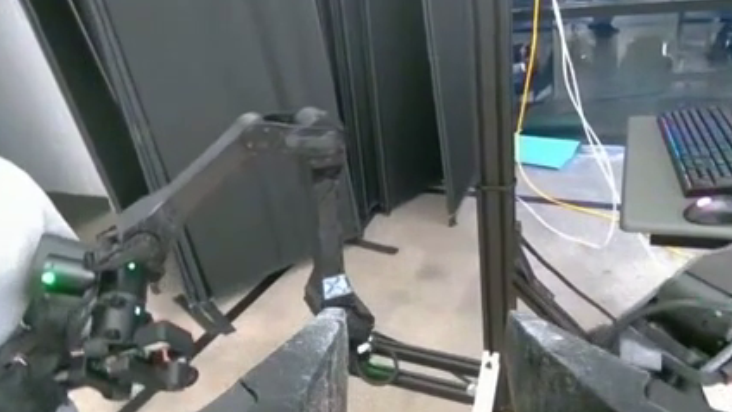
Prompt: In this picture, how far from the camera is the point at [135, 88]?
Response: 204.7 centimetres

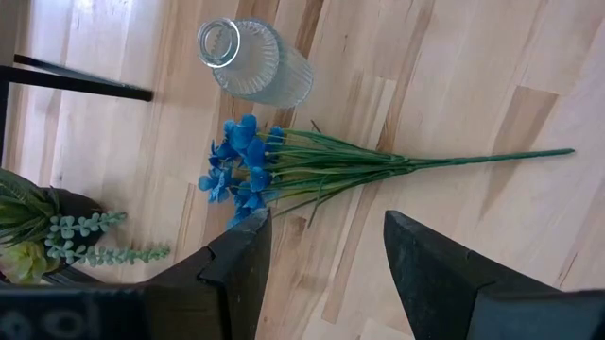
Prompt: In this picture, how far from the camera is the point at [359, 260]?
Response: 30.2 centimetres

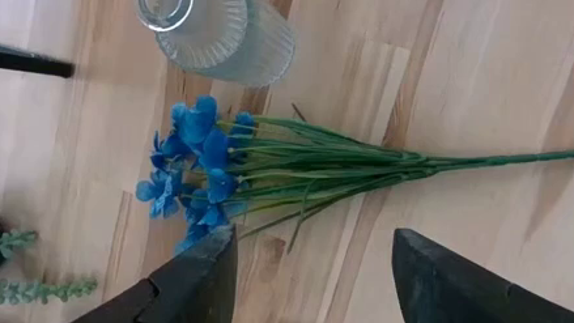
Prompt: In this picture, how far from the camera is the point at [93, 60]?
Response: 34.7 centimetres

